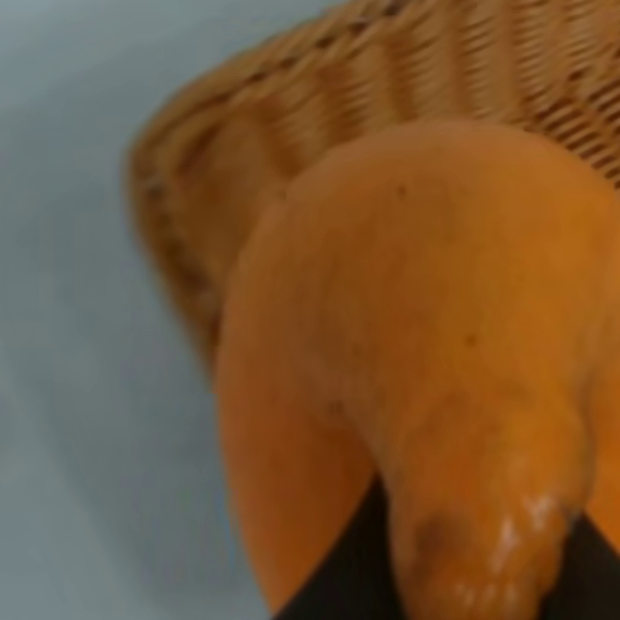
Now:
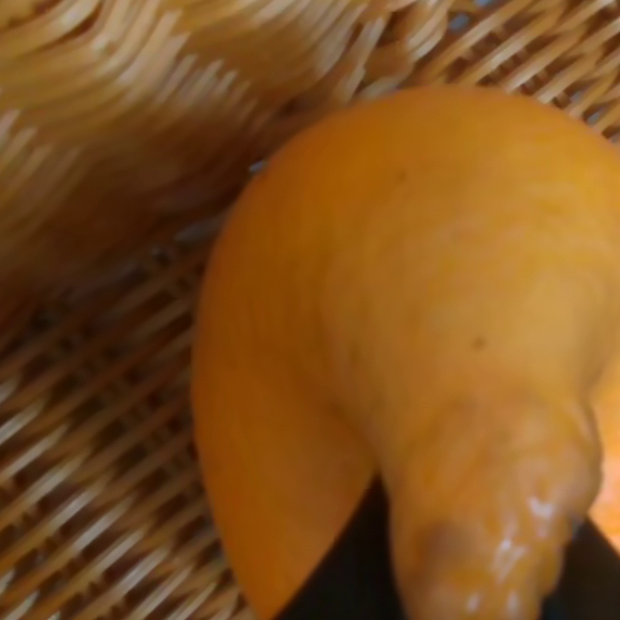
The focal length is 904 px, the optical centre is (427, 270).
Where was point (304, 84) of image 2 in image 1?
[581, 64]
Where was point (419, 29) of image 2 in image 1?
out of view
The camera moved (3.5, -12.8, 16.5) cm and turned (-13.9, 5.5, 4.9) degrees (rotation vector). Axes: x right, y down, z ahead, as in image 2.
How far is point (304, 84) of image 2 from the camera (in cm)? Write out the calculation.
In image 1: (581, 64)
Lens distortion: small
Without the rotation = (581, 64) rotated by (13.9, -5.5, -4.9) degrees = (473, -191)
Parallax in y = -191 - 84 = -275 px
Pixels from centre = -191 - 270 = -461 px
Depth = (focal length * move down - pixels from centre * move ahead) / parallax = (904 * (-12.8) - (-461) * 16.5) / (-275) = (-11571.2 - (-7606.5)) / (-275) = -3964.7 / (-275) = 14.4 cm
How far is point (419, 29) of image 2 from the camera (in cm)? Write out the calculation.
In image 1: out of view, so can't triangulate
Depth: about 15.6 cm
